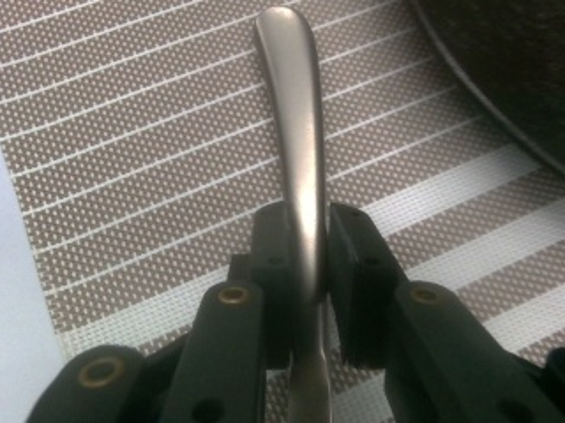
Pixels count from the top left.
Work out how far the dark round plate at x=553, y=80 is from the camera's viewpoint. I need it in centimeters. Number only.
=> 11.7
How much distance separates the camera from the striped placemat at x=117, y=177? I need it in centimeters. Number only.
=> 11.5
Depth estimate for the spot at pixel x=113, y=106, please. I need it in centimeters. Number only.
=> 12.0
